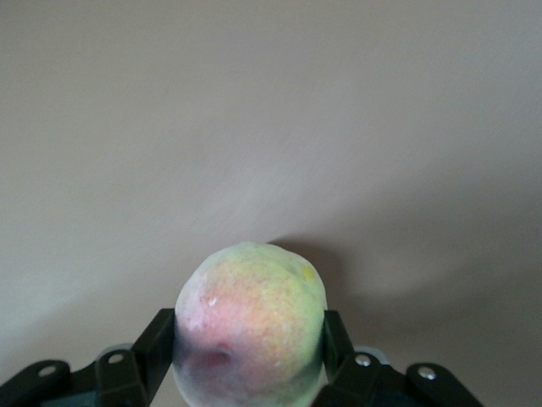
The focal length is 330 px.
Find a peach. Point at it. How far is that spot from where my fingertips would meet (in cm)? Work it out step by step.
Where the fingertips would meet: pixel (251, 324), depth: about 16.4 cm
Peach: pixel (251, 305), depth: about 13.0 cm
Forward = object depth - fingertip depth = 13.0 - 16.4 = -3.4 cm
Right of the fingertips: about 0.2 cm
Down from the fingertips: about -2.0 cm
Total distance = sqrt(forward^2 + right^2 + down^2) = sqrt((-3.4)^2 + 0.2^2 + (-2.0)^2) = 3.9 cm
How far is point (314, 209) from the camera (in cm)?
20.0
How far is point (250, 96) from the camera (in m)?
0.21
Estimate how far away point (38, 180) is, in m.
0.25
